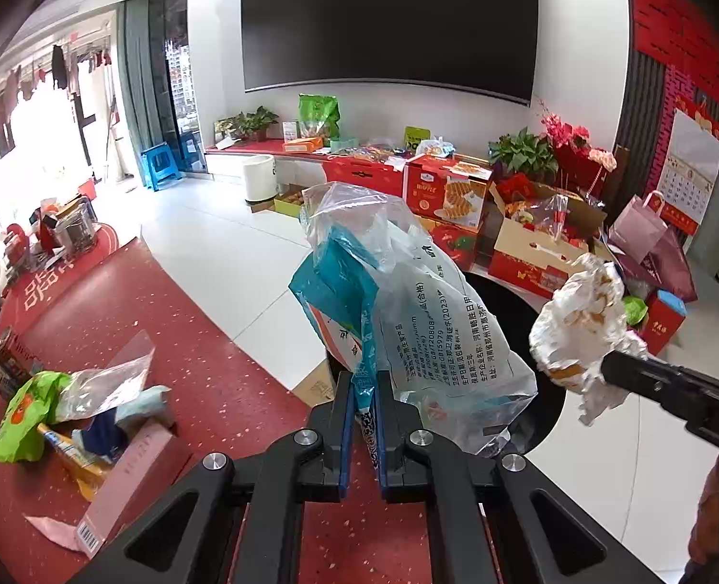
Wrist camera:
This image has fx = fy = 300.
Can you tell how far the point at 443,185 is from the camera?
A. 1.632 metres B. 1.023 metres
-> B.
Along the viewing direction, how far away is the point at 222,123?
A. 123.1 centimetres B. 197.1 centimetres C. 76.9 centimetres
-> B.
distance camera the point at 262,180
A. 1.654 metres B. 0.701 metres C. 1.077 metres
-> A.
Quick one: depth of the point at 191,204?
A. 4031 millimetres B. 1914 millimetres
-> B.
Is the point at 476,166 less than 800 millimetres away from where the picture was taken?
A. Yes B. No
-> B.
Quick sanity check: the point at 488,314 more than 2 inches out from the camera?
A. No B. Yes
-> B.
